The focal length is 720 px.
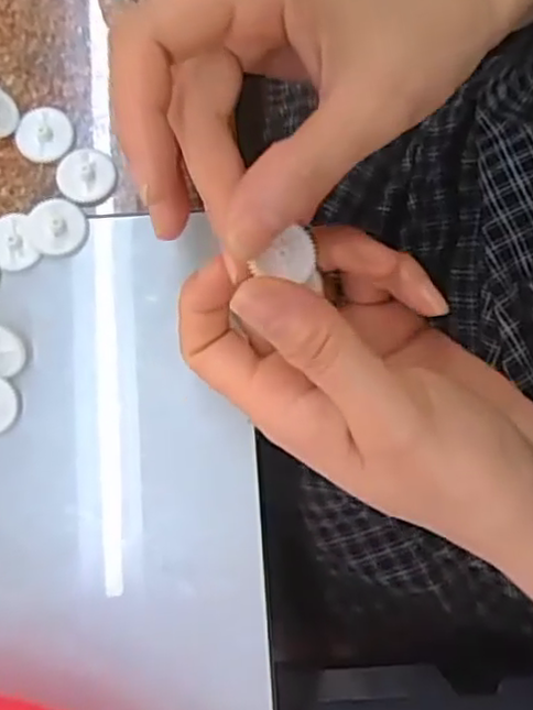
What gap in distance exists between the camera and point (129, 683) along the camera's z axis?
0.258 meters

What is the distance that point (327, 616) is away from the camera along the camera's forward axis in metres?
0.454

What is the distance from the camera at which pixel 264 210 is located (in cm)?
19.4

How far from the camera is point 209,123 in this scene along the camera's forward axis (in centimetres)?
20.3

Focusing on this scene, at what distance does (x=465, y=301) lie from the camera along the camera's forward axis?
0.353m

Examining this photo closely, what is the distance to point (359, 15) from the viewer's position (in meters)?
0.192

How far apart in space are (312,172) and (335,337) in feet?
0.151

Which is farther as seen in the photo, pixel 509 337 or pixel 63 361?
pixel 509 337

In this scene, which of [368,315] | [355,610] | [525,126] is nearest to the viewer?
[368,315]

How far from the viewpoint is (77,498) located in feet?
0.868

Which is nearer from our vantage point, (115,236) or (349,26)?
(349,26)

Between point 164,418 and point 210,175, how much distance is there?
101 mm

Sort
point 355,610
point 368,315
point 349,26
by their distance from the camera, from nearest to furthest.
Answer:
point 349,26 → point 368,315 → point 355,610

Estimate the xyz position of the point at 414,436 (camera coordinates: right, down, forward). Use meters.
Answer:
(0.039, 0.020, 0.202)

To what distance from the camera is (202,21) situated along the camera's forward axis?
182 millimetres

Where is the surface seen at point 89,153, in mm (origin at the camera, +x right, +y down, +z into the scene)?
(-68, -77, 263)

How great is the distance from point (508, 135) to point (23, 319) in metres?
0.219

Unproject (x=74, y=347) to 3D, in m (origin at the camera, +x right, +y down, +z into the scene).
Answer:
(-0.071, -0.004, 0.268)

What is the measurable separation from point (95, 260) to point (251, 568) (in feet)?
0.408

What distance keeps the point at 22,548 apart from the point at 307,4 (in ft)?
0.667

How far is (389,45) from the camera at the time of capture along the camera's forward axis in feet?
0.641

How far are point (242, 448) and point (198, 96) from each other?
5.15 inches

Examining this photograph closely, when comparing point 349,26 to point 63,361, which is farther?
point 63,361
